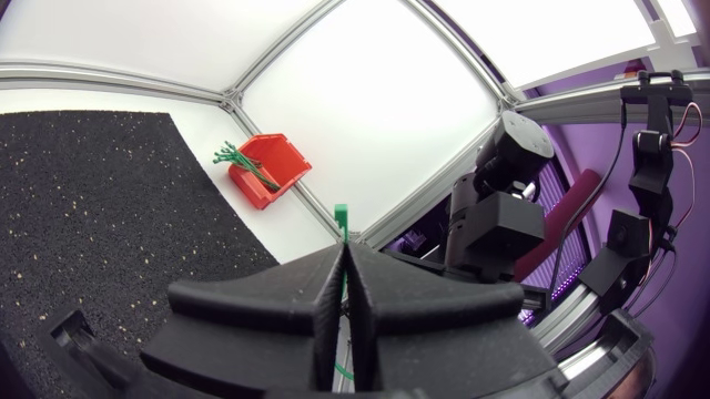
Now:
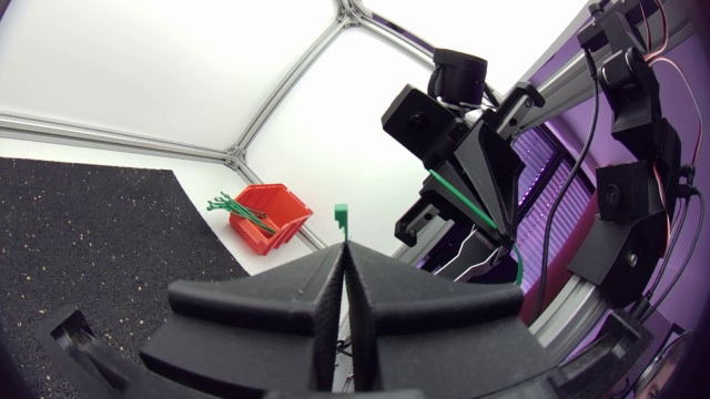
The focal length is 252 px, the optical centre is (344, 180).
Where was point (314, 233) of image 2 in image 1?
[310, 189]
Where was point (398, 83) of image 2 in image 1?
[414, 53]
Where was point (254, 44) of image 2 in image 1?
out of view
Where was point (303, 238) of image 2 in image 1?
[297, 193]
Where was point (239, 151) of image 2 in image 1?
[235, 93]
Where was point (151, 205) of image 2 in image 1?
[149, 156]
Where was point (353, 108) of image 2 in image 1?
[364, 66]
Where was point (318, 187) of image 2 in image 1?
[317, 141]
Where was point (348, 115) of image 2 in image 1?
[358, 73]
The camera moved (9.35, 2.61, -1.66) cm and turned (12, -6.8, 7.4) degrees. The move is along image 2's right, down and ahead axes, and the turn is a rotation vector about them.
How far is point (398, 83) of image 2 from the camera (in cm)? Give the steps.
Same point in image 1: (414, 53)
Lens distortion: too large to triangulate
Depth ≈ 81.7 cm
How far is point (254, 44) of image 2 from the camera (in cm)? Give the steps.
Same point in image 1: out of view, so can't triangulate
Depth ≈ 66.6 cm
